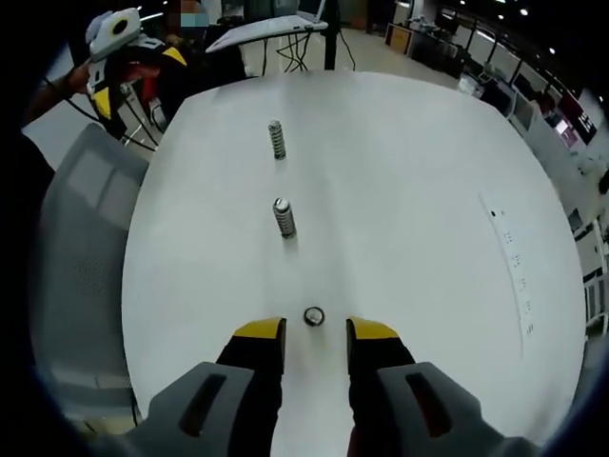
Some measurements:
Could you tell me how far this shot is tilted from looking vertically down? 26 degrees
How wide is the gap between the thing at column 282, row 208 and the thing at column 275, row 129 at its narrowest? 107 mm
